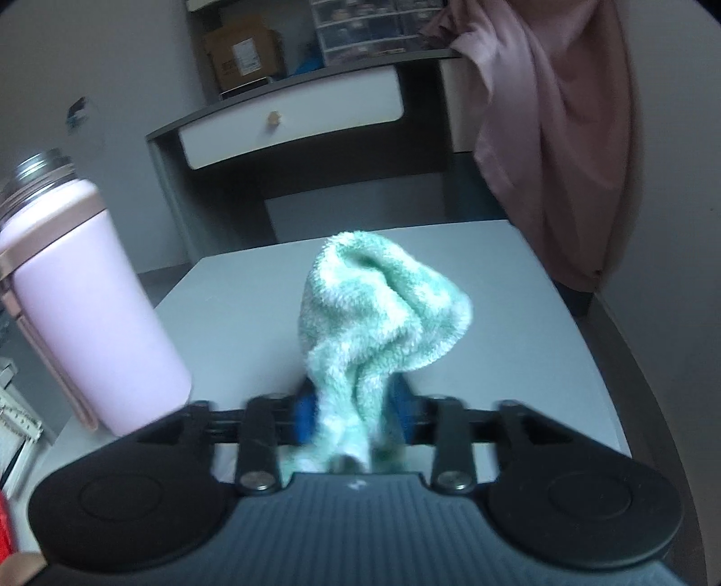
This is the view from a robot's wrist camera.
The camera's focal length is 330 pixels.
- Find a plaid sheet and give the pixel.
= no plaid sheet in this image
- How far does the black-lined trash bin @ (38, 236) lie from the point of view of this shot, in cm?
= not in view
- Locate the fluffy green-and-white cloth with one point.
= (383, 306)
